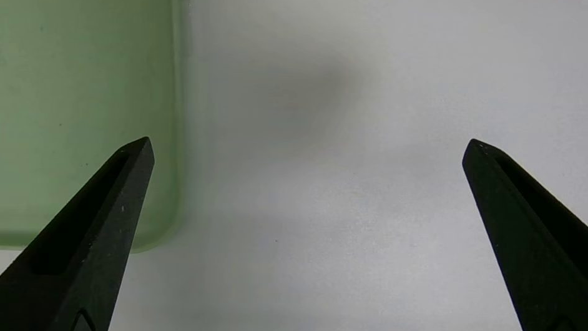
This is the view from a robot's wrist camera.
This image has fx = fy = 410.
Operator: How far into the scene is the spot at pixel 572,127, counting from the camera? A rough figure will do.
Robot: approx. 9 in
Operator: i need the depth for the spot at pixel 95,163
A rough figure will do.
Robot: approx. 9 in
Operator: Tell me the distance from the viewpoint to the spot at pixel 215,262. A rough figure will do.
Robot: approx. 9 in
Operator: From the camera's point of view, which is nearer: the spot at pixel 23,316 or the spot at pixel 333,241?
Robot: the spot at pixel 23,316
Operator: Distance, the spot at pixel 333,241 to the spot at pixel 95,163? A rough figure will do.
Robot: approx. 6 in
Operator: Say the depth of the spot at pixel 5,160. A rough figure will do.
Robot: approx. 9 in
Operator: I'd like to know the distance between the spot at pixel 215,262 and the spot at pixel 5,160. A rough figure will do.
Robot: approx. 5 in
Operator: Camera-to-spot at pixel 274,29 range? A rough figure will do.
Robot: approx. 9 in
